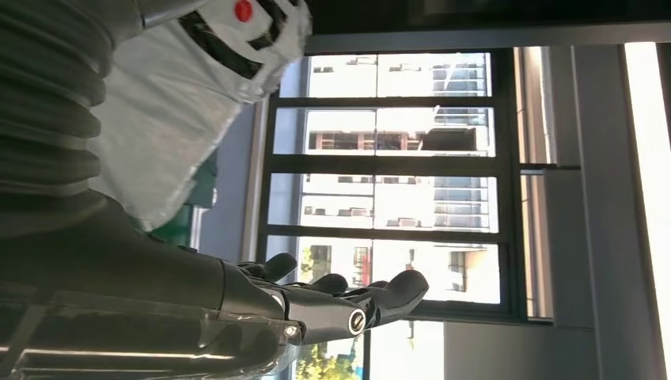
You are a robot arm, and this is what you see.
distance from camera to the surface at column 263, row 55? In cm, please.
37.0 cm.

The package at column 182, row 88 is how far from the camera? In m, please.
0.351 m.

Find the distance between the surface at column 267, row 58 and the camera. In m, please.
0.375 m.

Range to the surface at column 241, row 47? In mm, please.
354 mm.

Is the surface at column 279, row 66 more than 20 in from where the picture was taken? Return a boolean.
False

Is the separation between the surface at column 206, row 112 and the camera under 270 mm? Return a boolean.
False

